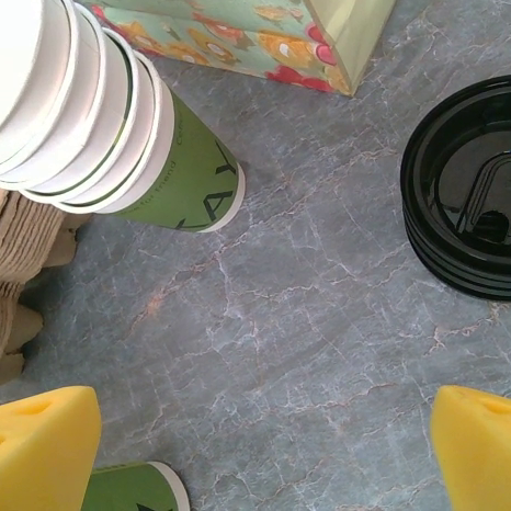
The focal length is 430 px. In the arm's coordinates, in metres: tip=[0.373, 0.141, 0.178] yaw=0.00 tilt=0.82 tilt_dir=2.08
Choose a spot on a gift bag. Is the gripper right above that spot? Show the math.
Gift bag: at (298, 34)
Where the gripper would land: (400, 370)
Error right in the picture ≈ -0.027 m
Error up in the picture ≈ 0.174 m
Picture right, in the arm's axes = (cos(yaw), sin(yaw)) = (cos(0.00), sin(0.00)) = (1.000, 0.000)
Picture up, in the arm's axes = (-sin(yaw), cos(yaw)) = (0.000, 1.000)
Move = error right × picture right + error up × picture up = -0.027 × (1.000, 0.000) + 0.174 × (0.000, 1.000) = (-0.027, 0.174) m
Goal = tip + move = (0.373, 0.141) + (-0.027, 0.174) = (0.346, 0.315) m
Distance to move = √((-0.027)² + 0.174²) = 0.176 m
Lined up (within 0.02 m)? 0.176 ≥ 0.02, so no
